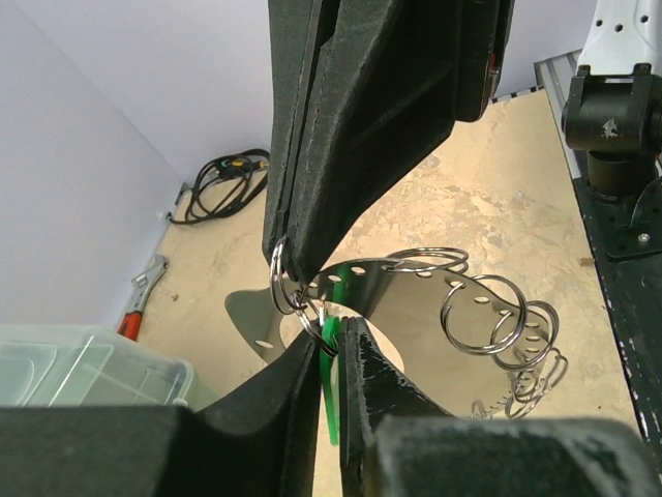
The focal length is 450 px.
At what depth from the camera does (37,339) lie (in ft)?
1.326

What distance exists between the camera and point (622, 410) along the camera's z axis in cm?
34.7

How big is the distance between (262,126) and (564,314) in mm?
638

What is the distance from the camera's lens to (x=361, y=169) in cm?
12.8

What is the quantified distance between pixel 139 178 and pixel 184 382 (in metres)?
0.573

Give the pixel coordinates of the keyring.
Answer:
(483, 316)

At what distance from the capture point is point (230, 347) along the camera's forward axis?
0.604 meters

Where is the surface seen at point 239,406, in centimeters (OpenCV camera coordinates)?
(-1.6, 2.7, 7.8)

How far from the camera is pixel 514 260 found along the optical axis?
0.483m

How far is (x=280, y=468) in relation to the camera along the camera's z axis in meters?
0.055

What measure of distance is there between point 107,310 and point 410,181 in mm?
550

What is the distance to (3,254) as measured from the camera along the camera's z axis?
0.654 metres

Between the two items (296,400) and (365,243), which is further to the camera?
(365,243)

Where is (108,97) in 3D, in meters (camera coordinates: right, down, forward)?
(-0.416, -0.282, 0.860)

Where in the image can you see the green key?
[331,393]

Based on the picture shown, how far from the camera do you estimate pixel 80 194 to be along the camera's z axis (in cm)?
77.5

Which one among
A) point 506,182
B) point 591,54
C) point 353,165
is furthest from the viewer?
point 506,182

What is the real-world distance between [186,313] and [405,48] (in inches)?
24.95

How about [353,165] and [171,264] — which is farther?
[171,264]
